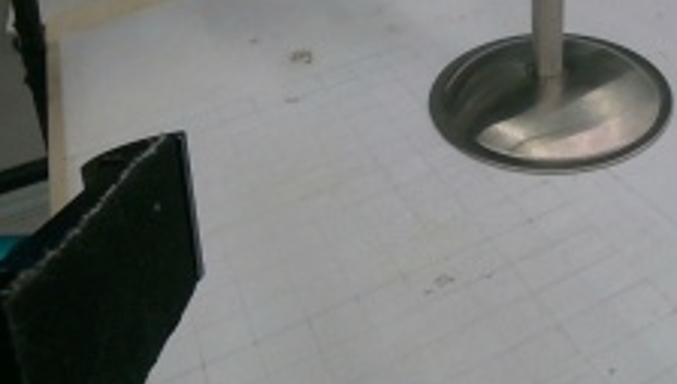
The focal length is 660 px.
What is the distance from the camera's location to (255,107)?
1.447ft

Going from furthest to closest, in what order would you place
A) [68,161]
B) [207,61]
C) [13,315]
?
[207,61]
[68,161]
[13,315]

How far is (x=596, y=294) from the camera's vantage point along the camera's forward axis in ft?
0.922

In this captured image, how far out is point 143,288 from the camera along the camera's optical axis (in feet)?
0.265

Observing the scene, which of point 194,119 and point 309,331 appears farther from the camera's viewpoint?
point 194,119

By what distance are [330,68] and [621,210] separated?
9.00 inches

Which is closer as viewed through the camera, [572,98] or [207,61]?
[572,98]

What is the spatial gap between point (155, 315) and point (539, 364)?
21.4 centimetres

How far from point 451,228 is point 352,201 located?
0.192 feet

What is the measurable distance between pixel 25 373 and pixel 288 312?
9.85 inches

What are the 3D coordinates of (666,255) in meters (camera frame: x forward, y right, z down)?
(0.288, 0.150, 0.029)

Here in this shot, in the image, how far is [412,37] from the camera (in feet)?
1.566

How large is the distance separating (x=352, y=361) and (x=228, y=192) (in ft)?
0.457

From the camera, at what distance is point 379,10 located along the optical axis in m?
0.516

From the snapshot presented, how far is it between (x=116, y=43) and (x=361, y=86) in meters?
0.230

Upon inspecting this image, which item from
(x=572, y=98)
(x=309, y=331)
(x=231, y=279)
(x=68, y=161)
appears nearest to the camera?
(x=309, y=331)

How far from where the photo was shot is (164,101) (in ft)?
1.536

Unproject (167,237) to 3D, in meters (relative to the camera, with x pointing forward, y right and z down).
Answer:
(0.087, -0.021, 0.006)

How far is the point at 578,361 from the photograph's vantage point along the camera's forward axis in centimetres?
26.0

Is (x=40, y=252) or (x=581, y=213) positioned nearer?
(x=40, y=252)

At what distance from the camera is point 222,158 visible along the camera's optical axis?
1.331ft

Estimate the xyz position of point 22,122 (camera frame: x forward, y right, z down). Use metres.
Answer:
(1.824, -0.826, -0.189)

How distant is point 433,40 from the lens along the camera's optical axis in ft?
1.532
